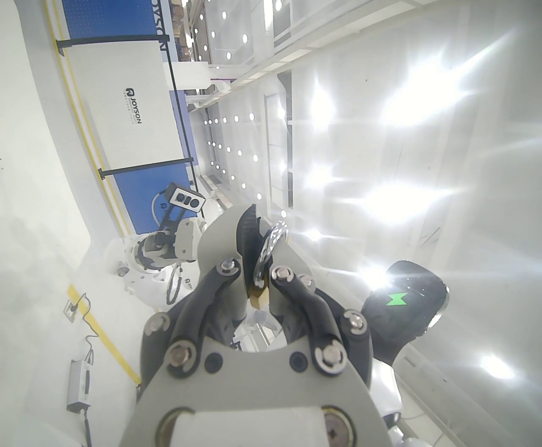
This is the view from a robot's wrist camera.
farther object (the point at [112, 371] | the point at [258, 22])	point at [258, 22]
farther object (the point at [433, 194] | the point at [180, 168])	point at [433, 194]
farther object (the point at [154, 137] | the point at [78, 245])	point at [154, 137]
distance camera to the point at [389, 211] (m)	4.31
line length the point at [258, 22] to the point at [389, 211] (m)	6.11
